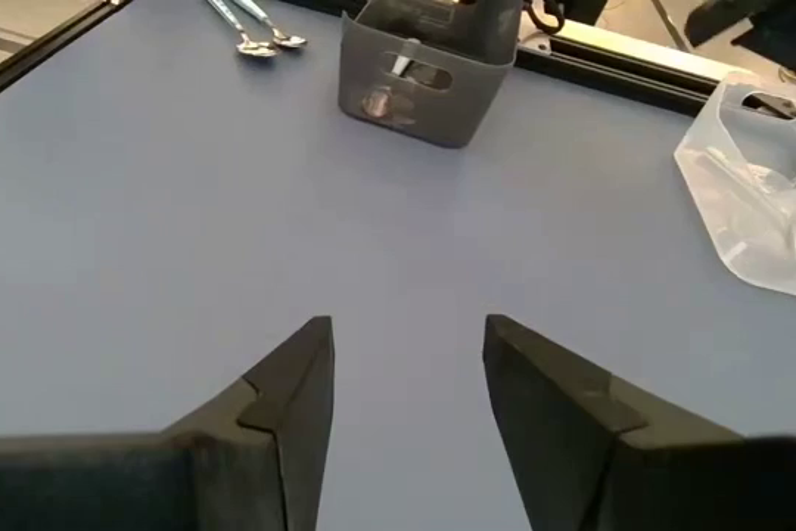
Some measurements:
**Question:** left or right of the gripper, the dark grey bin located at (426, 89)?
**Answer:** right

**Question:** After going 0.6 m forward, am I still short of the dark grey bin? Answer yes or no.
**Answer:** no

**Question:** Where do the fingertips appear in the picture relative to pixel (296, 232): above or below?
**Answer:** below

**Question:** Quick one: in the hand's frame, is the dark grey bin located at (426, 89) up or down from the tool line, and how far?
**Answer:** 0.051 m up

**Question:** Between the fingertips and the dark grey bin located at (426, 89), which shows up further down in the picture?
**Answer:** the fingertips

